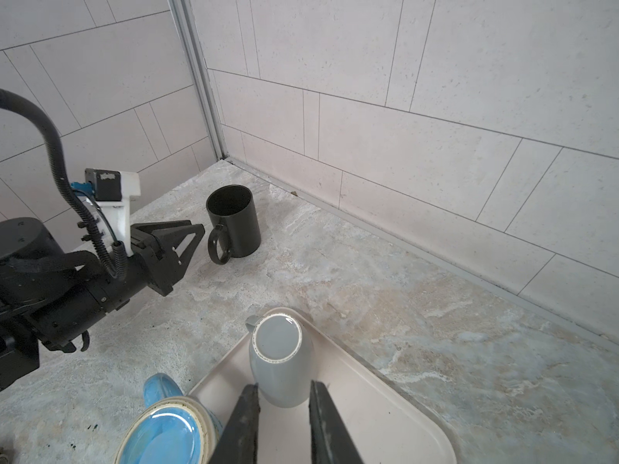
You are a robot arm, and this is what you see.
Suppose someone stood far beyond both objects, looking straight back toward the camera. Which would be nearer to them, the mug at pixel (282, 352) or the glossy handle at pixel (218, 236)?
the glossy handle

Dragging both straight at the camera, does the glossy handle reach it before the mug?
no

